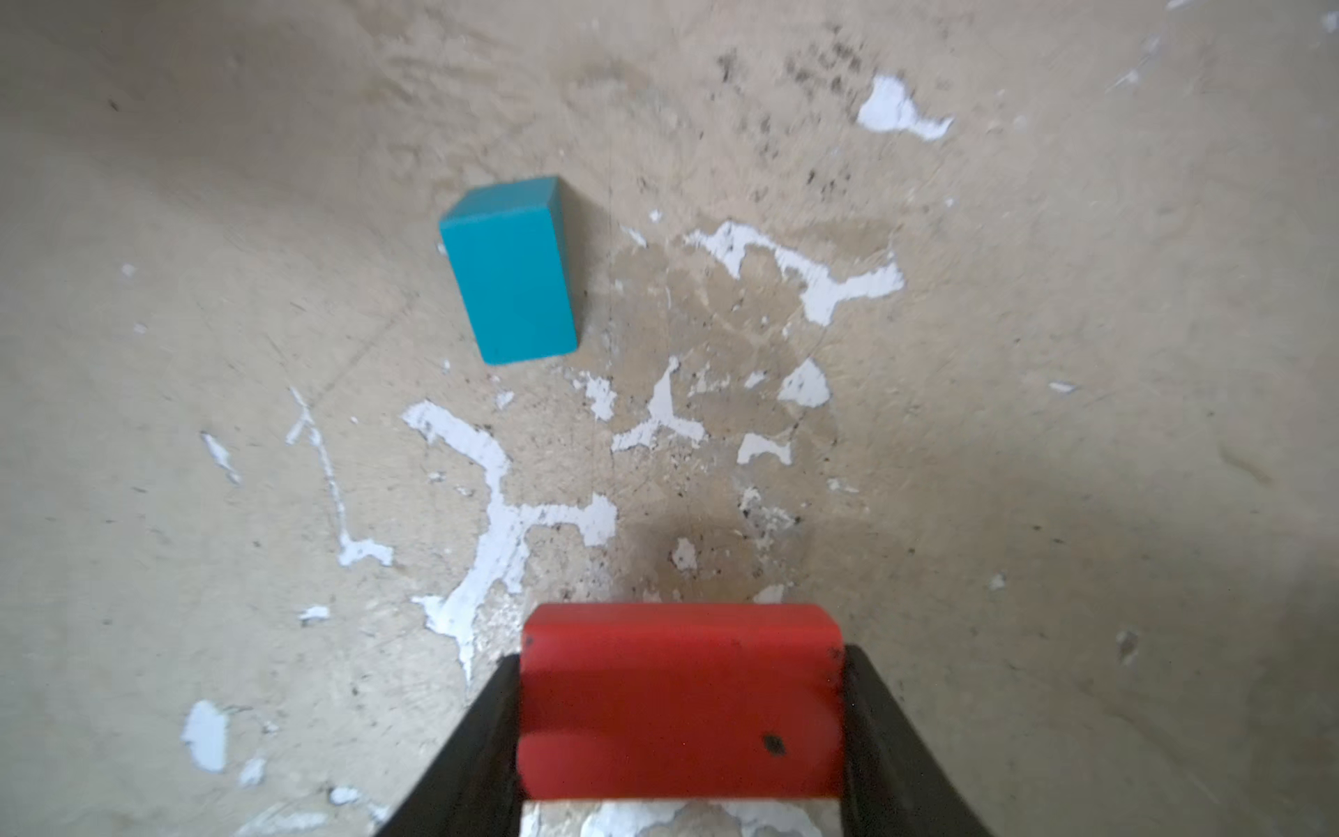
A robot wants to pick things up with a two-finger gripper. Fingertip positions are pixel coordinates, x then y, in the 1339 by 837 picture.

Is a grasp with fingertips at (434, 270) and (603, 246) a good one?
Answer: Yes

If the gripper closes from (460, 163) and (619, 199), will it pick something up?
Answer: No

